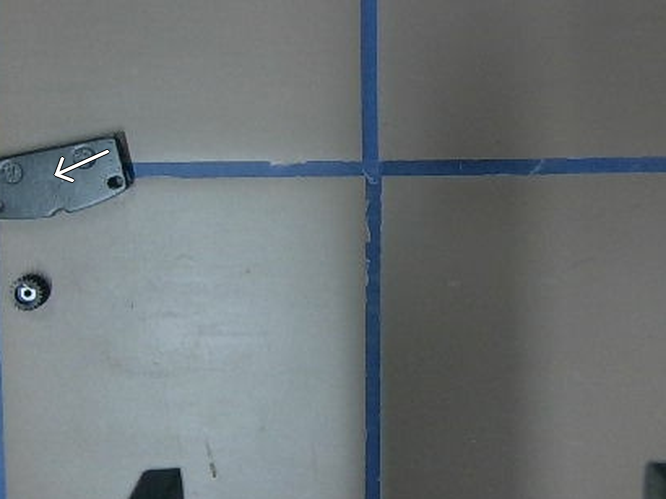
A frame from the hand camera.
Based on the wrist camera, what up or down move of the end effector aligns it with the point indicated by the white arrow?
Looks like 4.5 cm up.

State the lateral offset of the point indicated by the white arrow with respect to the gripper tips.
Best guess: 19.3 cm left.

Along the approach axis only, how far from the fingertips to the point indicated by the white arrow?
About 30.2 cm, forward only.

